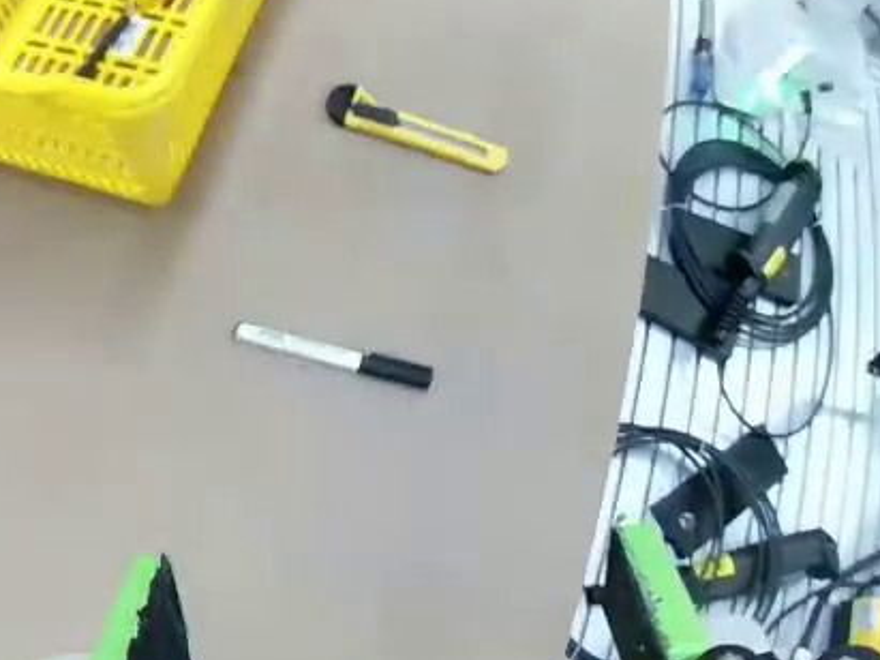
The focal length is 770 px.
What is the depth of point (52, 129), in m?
0.427
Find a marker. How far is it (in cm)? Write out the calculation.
Pixel: (369, 365)
Edges: (233, 331), (431, 379)
Apparent span = sqrt((431 - 233)^2 + (379 - 331)^2) = 204 px
Actual span: about 13.7 cm
Depth = focal length * actual span / apparent span = 770 * 13.7 / 204 = 51.7 cm
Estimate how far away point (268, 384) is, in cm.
51.6
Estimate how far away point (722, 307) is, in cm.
70.2
